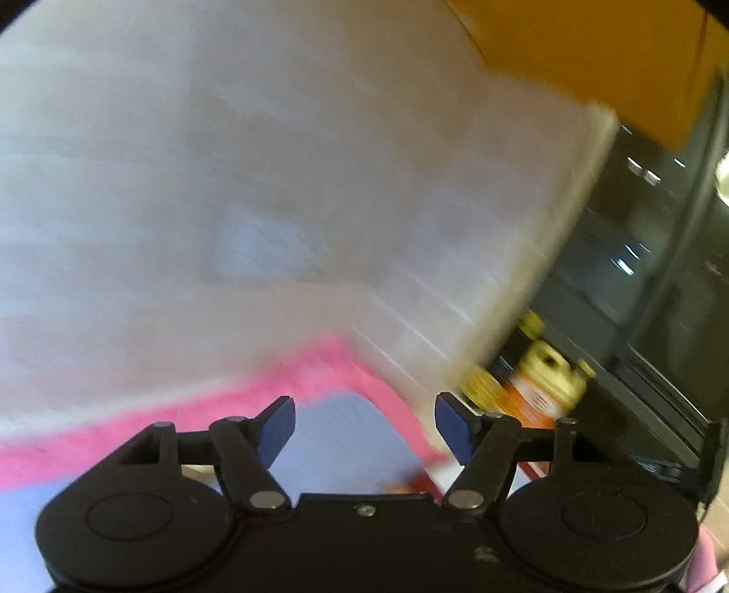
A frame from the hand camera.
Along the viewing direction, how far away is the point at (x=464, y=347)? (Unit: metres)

The range from the camera to the point at (x=464, y=347) is 0.54 m.

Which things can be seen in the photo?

There is a black gripper, a pale tiled wall, a blue surface with a pink border, yellow and orange containers, a dark window and an orange panel at the top.

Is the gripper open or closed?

It looks open.

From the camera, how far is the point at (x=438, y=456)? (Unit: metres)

The point at (x=438, y=456) has a depth from the camera of 0.57 m.

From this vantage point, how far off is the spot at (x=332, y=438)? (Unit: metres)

The spot at (x=332, y=438) has a depth from the camera of 0.52 m.

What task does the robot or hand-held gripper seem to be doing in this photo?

It seems to be moving over a blue and pink surface near a tiled wall, but the exact task isn't clear.

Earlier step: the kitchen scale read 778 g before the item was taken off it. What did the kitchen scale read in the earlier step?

The kitchen scale read 778 g.

